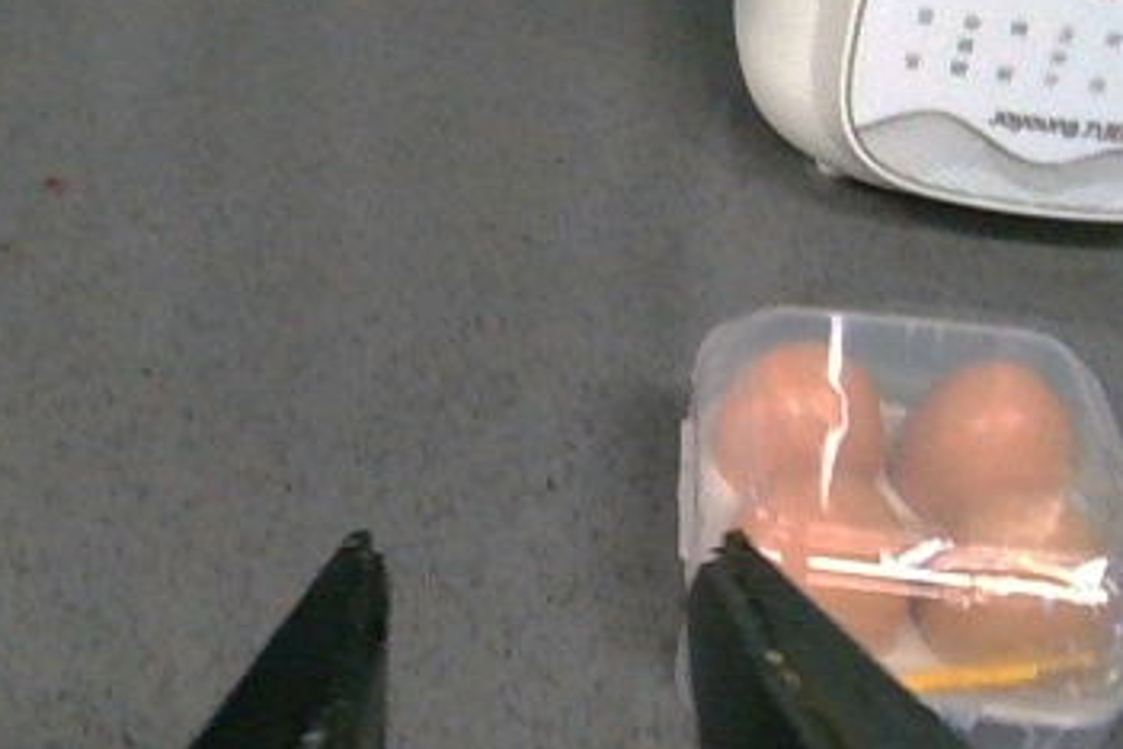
<question>Estimate the smooth orange-brown egg located at <990, 433>'s real width, not how big it looks in the image. (in centimetres) Tell me briefly.</question>
<answer>About 4.5 cm across.</answer>
